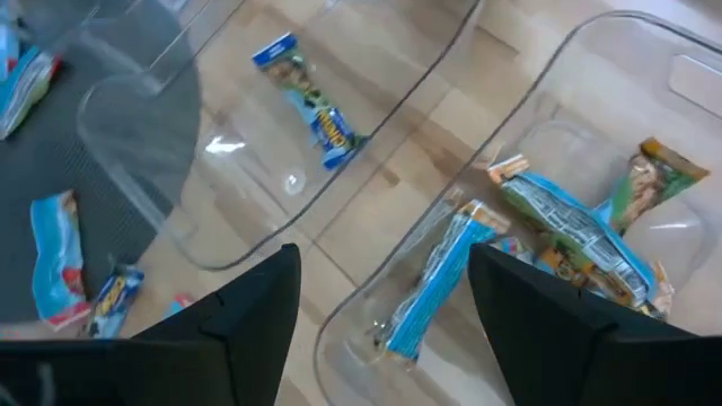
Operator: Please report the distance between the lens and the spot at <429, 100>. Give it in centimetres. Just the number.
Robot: 30.9
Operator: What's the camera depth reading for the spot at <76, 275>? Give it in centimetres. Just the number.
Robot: 33.4
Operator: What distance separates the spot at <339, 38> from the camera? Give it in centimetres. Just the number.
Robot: 33.9
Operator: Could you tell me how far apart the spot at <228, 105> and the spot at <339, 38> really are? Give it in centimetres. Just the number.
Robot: 12.1
